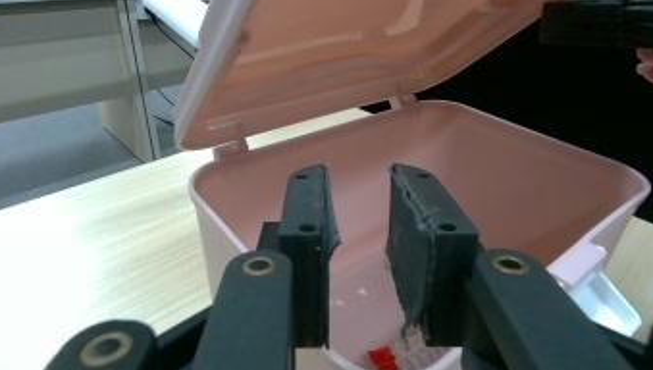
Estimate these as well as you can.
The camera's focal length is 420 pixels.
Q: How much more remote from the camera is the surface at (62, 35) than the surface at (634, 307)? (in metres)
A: 0.97
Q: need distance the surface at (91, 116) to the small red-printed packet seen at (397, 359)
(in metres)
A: 2.20
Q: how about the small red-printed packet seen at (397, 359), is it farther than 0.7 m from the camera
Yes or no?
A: No
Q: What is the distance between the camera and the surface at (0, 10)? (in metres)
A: 1.18
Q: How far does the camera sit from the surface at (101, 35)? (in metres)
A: 1.36
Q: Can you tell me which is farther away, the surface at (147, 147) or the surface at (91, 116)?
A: surface at (91, 116)
